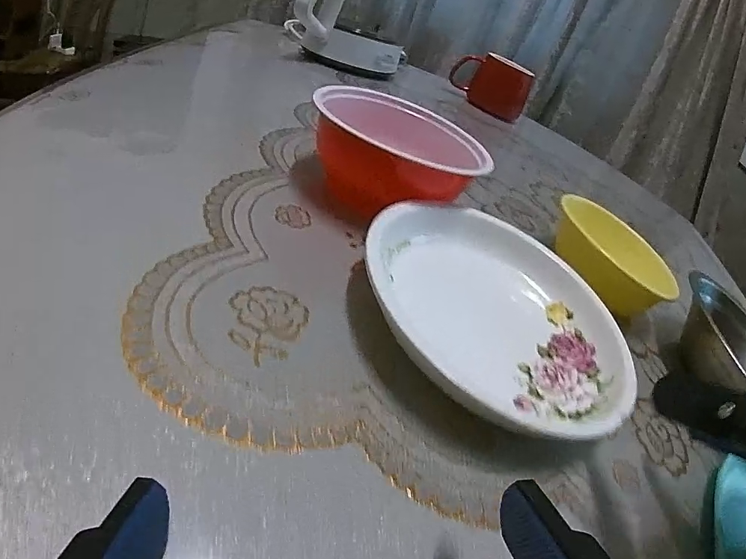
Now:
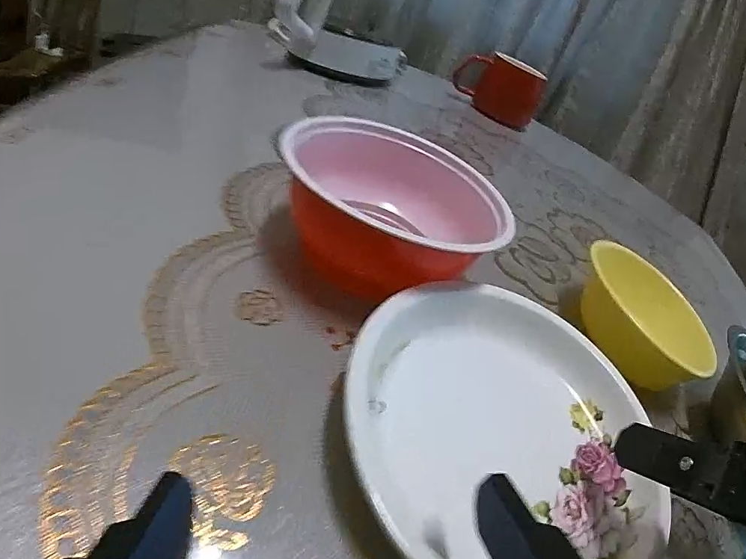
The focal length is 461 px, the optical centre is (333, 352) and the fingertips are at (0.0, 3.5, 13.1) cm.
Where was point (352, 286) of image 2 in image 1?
[364, 205]
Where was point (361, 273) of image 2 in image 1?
[371, 193]
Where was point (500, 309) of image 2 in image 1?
[483, 228]
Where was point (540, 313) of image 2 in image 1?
[519, 235]
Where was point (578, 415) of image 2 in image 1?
[552, 314]
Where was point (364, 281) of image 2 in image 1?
[374, 200]
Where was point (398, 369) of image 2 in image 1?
[403, 258]
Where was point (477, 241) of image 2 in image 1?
[462, 168]
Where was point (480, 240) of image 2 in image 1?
[465, 168]
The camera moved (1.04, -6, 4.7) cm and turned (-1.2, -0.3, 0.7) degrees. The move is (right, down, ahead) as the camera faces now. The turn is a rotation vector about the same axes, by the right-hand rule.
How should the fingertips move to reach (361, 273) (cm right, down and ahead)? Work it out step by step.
Match in image 1: (371, 193)
Lens distortion: too large to triangulate
Depth: about 19.6 cm
Right of the camera = (x - centre x) * depth / focal length = (361 - 333) * 19.6 / 461 = 1.2 cm
Down from the camera = (y - centre y) * depth / focal length = (273 - 352) * 19.6 / 461 = -3.4 cm
From the fingertips = (right, down, depth) - fingertips = (1.2, -3.4, 19.6) - (0.0, 3.5, 13.1) = (1.2, -6.9, 6.5) cm
Would the fingertips close on that exact spot? no
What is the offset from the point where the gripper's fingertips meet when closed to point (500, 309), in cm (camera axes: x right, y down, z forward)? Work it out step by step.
Match in image 1: (483, 228)
Lens distortion: too large to triangulate
Depth: about 20.6 cm
Right of the camera: about 7.8 cm
Down from the camera: about -2.0 cm
From the fingertips = (right, down, depth) - fingertips = (7.8, -2.0, 20.6) - (0.0, 3.5, 13.1) = (7.8, -5.5, 7.5) cm
Would the fingertips close on that exact spot? no
